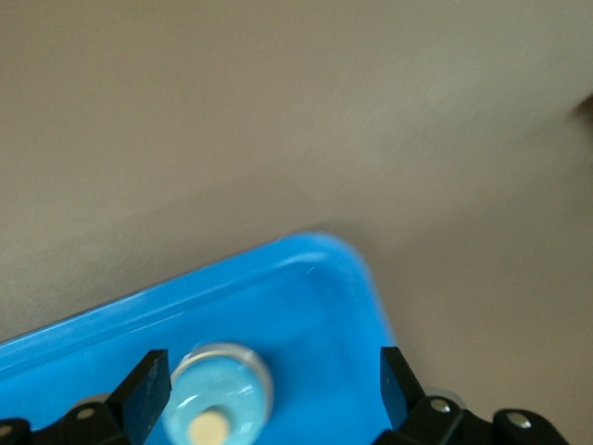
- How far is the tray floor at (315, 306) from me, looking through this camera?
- The depth is 23.1 centimeters.
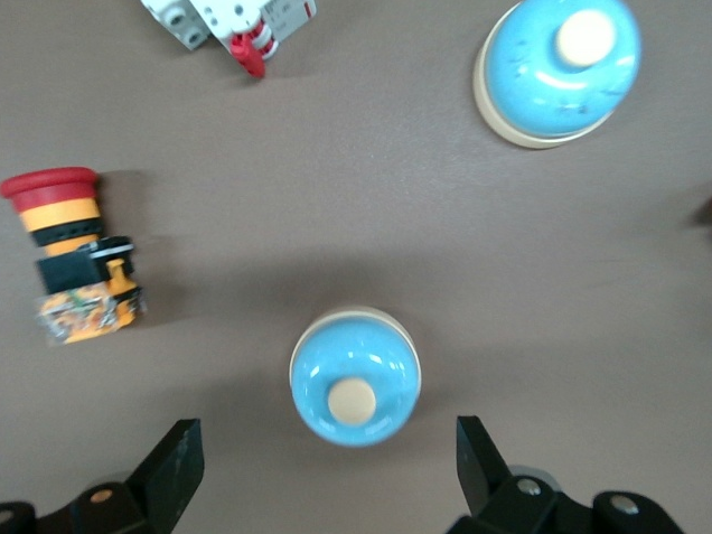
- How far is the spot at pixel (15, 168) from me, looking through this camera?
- The depth is 21.6 centimeters.
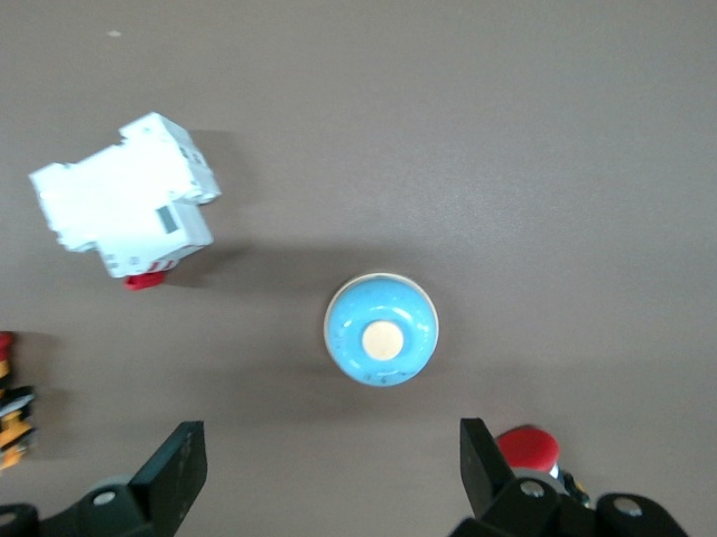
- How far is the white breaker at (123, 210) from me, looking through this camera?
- The depth is 21.8 centimeters.
